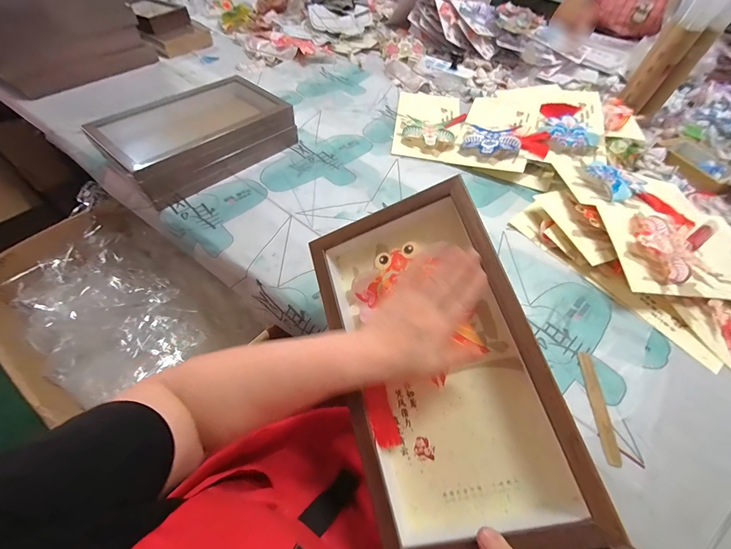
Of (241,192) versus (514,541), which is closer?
(514,541)

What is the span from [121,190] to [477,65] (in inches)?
42.27

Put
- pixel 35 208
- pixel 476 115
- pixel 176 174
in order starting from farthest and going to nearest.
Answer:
pixel 35 208, pixel 476 115, pixel 176 174

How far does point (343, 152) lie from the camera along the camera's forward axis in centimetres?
74.9

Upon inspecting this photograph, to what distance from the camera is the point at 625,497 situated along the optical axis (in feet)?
1.23

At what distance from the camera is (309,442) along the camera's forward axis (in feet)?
1.54

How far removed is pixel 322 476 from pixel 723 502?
0.50 m

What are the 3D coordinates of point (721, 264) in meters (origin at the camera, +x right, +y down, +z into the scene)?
(0.678, -0.020, 0.597)

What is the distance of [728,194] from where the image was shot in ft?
2.44

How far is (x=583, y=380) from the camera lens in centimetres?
44.8

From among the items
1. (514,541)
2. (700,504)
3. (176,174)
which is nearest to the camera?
(514,541)

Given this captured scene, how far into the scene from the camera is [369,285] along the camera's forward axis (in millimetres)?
386

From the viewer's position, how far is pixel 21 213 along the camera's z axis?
1012 mm

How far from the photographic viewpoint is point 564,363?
464 millimetres

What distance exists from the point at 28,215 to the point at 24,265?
58.8 cm

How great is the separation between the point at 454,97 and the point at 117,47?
0.98 m

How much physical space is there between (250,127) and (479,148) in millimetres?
510

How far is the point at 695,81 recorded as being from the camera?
1.05m

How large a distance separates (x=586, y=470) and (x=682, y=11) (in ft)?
3.69

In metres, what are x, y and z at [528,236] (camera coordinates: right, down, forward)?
(0.320, -0.074, 0.616)

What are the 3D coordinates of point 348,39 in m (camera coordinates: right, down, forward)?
(-0.063, -0.876, 1.170)

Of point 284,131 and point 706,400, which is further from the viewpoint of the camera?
point 284,131

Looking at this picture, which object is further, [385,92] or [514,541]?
[385,92]
